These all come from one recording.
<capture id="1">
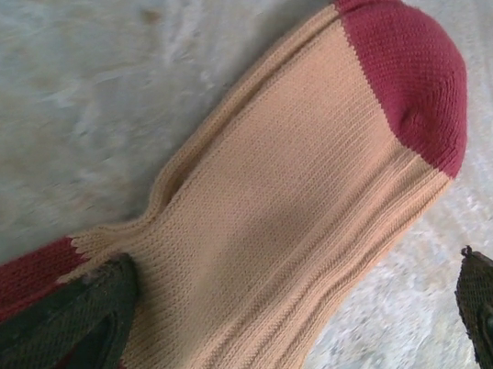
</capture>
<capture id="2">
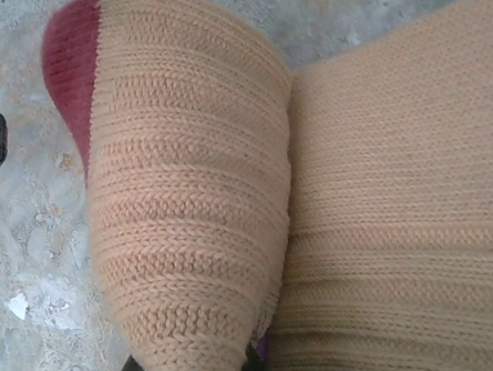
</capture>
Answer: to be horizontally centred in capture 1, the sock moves left.
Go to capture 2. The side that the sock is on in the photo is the left.
